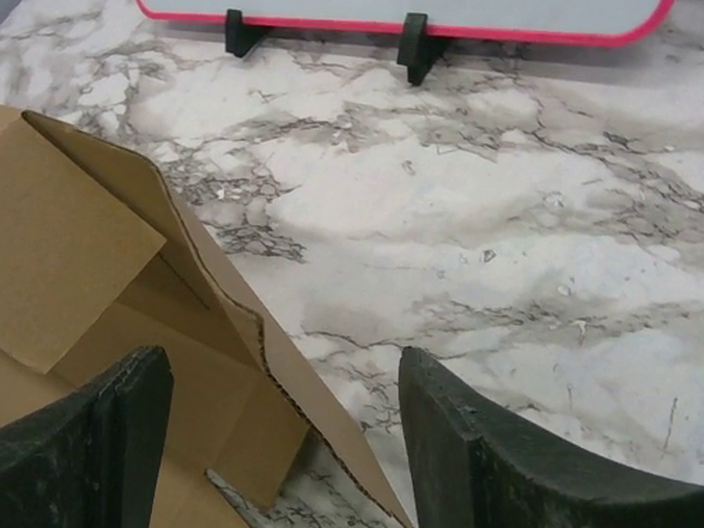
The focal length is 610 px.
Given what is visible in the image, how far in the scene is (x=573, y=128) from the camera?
1.124 ft

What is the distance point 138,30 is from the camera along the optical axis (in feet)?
1.82

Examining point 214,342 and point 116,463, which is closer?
point 116,463

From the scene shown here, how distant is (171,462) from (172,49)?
14.19 inches

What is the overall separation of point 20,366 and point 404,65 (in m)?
0.31

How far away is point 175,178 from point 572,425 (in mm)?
306

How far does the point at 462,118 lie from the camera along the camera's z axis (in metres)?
0.37

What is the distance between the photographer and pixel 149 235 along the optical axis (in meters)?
0.19

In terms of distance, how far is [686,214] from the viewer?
0.30 meters

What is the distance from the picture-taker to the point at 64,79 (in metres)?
0.56

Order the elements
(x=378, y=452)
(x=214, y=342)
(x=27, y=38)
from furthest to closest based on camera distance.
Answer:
(x=27, y=38), (x=214, y=342), (x=378, y=452)

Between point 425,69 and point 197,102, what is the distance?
0.18 meters

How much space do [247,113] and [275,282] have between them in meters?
0.15

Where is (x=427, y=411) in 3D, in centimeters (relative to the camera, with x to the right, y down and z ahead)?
(1.3, 2.6, 10.8)

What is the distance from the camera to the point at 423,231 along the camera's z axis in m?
0.34

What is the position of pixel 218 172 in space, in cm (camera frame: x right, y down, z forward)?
(-9.2, -6.3, 41.7)

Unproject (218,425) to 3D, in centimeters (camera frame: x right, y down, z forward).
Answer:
(-7.0, 8.5, 31.4)

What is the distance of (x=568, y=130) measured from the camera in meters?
0.34

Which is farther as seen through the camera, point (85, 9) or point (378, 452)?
point (85, 9)

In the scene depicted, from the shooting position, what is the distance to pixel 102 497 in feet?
0.31

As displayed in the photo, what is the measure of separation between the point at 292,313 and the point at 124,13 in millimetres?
410

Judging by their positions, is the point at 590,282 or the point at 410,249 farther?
the point at 410,249

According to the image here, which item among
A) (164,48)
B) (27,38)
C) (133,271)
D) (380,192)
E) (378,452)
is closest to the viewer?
(133,271)
